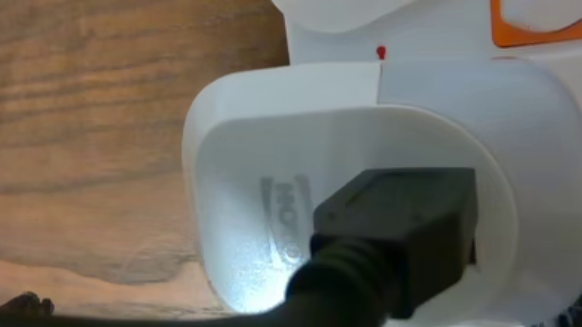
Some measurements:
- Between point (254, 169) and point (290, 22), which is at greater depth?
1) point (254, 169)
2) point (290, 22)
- 2
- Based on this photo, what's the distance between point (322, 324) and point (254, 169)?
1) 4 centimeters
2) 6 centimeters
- 1
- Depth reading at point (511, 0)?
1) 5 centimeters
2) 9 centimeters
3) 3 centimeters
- 2
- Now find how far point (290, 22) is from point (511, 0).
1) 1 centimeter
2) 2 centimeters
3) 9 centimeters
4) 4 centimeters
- 4
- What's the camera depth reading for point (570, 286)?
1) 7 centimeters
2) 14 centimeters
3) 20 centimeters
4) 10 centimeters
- 1
